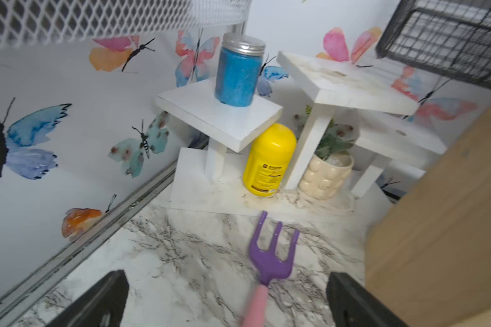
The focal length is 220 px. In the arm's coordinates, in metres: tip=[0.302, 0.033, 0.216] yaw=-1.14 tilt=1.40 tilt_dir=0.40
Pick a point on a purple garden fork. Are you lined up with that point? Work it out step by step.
Purple garden fork: at (274, 256)
Spot straight below the gripper: below the picture
Offset right in the picture ≈ 0.115 m
Offset up in the picture ≈ 0.136 m
Picture right, in the arm's axes = (cos(yaw), sin(yaw)) = (cos(-1.14), sin(-1.14)) = (0.418, -0.909)
Picture up, in the arm's axes = (-sin(yaw), cos(yaw)) = (0.909, 0.418)
Move = offset right * picture right + offset up * picture up = 0.115 * (0.418, -0.909) + 0.136 * (0.909, 0.418) = (0.172, -0.048) m
Target = tip + move = (0.302, 0.033) + (0.172, -0.048) = (0.474, -0.015) m
Length of the move = sqrt(0.172^2 + (-0.048)^2) = 0.179 m
Lined up (within 0.02 m)? 0.179 >= 0.02, so no
